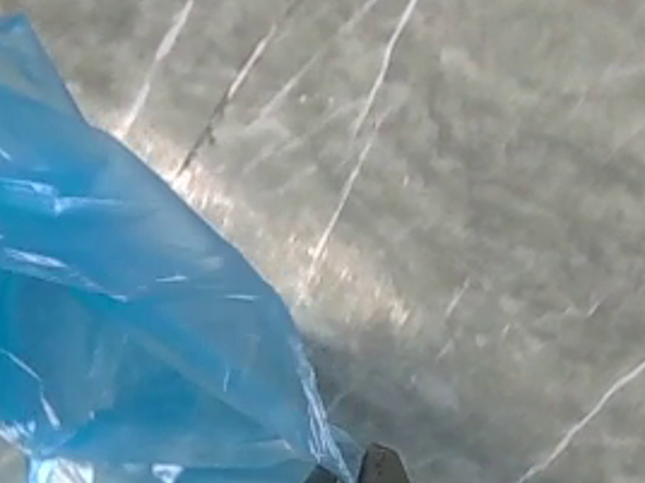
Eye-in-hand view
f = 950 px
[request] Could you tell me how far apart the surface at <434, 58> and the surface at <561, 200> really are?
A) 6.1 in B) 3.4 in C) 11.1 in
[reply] B
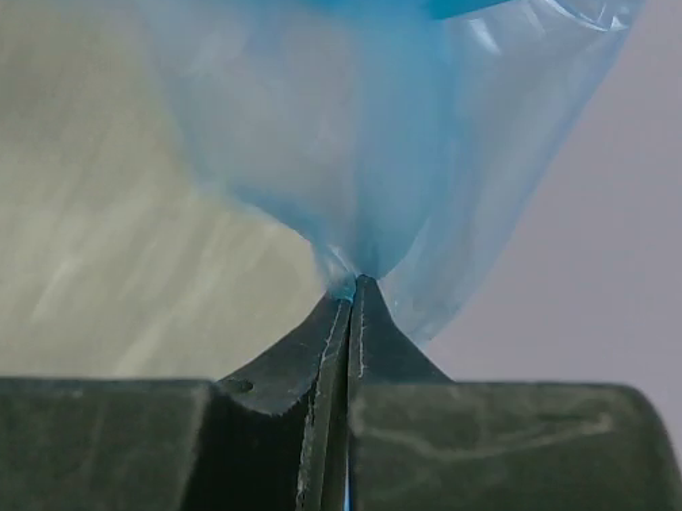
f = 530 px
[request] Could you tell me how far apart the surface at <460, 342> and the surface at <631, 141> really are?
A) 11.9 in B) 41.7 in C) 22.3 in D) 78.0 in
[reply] A
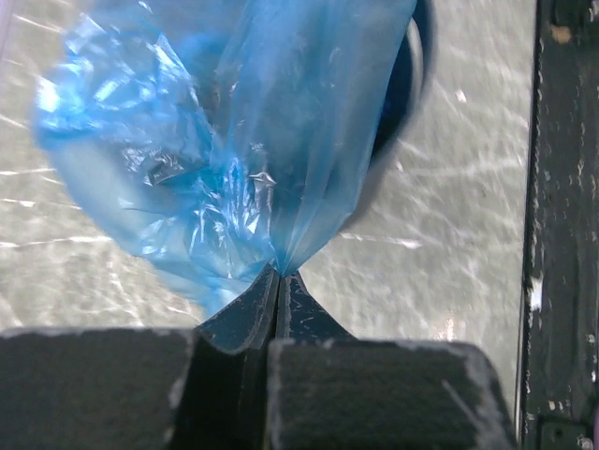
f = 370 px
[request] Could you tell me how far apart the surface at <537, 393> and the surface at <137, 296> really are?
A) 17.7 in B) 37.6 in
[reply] A
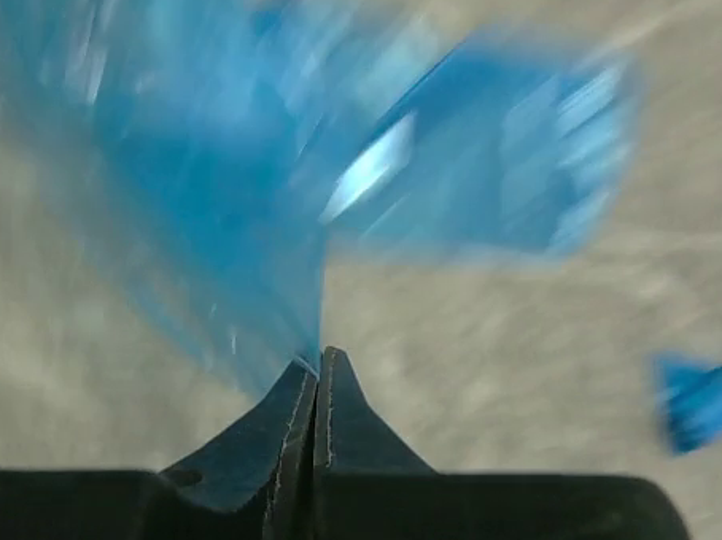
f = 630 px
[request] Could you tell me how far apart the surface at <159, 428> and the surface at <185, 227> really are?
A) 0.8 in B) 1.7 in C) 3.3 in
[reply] C
